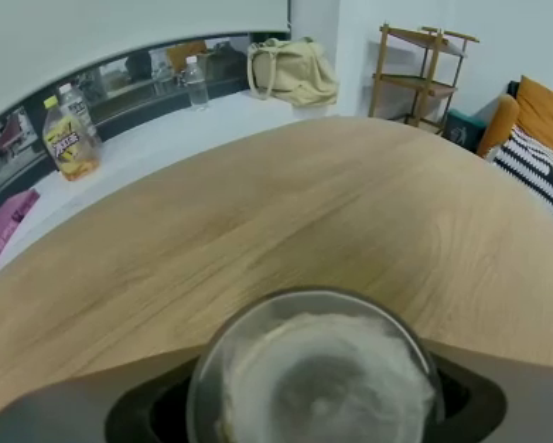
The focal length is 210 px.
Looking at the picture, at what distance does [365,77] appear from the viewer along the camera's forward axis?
0.87 meters

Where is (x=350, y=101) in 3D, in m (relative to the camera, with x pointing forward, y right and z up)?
(0.892, 0.323, 0.566)

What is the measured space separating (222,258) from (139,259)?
0.07m

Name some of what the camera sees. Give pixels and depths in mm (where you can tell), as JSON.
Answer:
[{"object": "long white ledge", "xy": [143, 157], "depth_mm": 482}, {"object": "small clear container", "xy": [316, 408]}, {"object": "yellow-labelled bottle", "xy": [74, 139]}, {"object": "beige bag", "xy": [294, 72], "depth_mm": 640}]

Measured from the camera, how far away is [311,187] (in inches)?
8.70

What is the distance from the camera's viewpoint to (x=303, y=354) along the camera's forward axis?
6.7 centimetres

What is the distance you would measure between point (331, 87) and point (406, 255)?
709mm

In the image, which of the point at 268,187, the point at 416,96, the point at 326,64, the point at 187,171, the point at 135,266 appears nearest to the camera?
the point at 135,266

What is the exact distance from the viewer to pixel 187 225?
19.3 centimetres

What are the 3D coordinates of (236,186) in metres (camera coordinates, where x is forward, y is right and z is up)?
(0.231, -0.043, 0.038)

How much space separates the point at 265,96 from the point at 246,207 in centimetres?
68.7

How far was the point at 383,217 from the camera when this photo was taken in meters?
0.18

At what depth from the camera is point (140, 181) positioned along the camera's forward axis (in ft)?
0.85

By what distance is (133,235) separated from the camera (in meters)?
0.19

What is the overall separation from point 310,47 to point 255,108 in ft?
0.88

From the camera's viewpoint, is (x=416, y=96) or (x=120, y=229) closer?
(x=120, y=229)

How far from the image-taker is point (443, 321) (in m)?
0.11

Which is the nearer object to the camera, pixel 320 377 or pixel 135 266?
pixel 320 377
